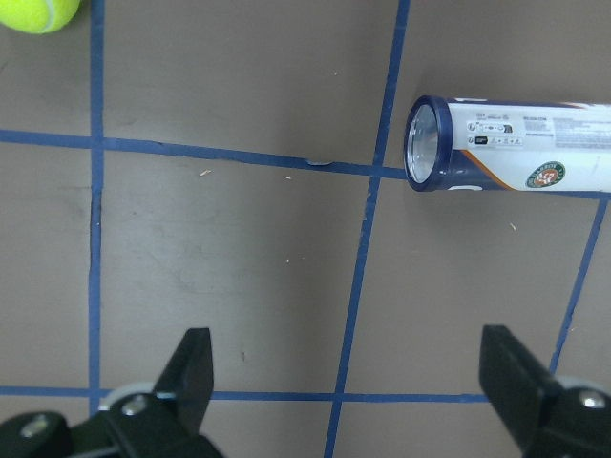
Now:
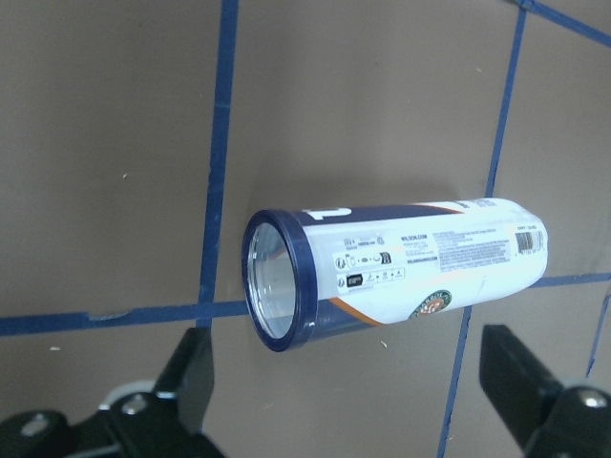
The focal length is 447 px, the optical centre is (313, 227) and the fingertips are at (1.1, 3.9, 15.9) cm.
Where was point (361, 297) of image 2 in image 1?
[485, 153]
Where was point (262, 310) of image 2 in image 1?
[414, 168]
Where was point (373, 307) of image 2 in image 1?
[495, 163]
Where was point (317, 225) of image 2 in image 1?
[458, 103]
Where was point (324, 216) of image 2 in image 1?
[465, 100]
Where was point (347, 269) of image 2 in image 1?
[476, 132]
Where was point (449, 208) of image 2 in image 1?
[574, 105]
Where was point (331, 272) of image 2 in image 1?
[464, 132]
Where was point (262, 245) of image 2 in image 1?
[420, 124]
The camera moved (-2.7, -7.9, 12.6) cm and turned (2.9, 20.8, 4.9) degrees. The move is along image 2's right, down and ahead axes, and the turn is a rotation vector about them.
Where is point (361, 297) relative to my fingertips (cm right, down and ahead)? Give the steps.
Match in image 1: (485, 153)
Lens distortion: small
Corrected for the turn = (485, 153) rotated by (-2.9, -20.8, -4.9) degrees = (309, 174)
Disparity in y = 174 − 297 = -123 px
Pixels from centre = 174 − 227 = -53 px
Depth = (focal length × move down − pixels from centre × move ahead) / disparity = (447 × (-7.9) − (-53) × 12.6) / (-123) = (-3531.3 − (-667.8)) / (-123) = -2863.5 / (-123) = 23.3 cm
Right of the camera = (x − centre x) × depth / focal length = (361 − 313) × 23.3 / 447 = 2.5 cm
Down from the camera = (y − centre y) × depth / focal length = (297 − 227) × 23.3 / 447 = 3.6 cm
Offset = (right, down, depth) − fingertips = (2.5, 3.6, 23.3) − (1.1, 3.9, 15.9) = (1.4, -0.3, 7.4) cm
Between the fingers? no
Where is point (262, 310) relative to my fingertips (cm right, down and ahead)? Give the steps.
Match in image 1: (414, 168)
Lens distortion: small
Corrected for the turn = (414, 168) rotated by (-2.9, -20.8, -4.9) degrees = (245, 190)
Disparity in y = 190 − 310 = -120 px
Pixels from centre = 190 − 227 = -37 px
Depth = (focal length × move down − pixels from centre × move ahead) / disparity = (447 × (-7.9) − (-37) × 12.6) / (-120) = (-3531.3 − (-466.2)) / (-120) = -3065.1 / (-120) = 25.5 cm
Right of the camera = (x − centre x) × depth / focal length = (262 − 313) × 25.5 / 447 = -2.9 cm
Down from the camera = (y − centre y) × depth / focal length = (310 − 227) × 25.5 / 447 = 4.7 cm
Offset = (right, down, depth) − fingertips = (-2.9, 4.7, 25.5) − (1.1, 3.9, 15.9) = (-4.0, 0.8, 9.6) cm
Between the fingers? no
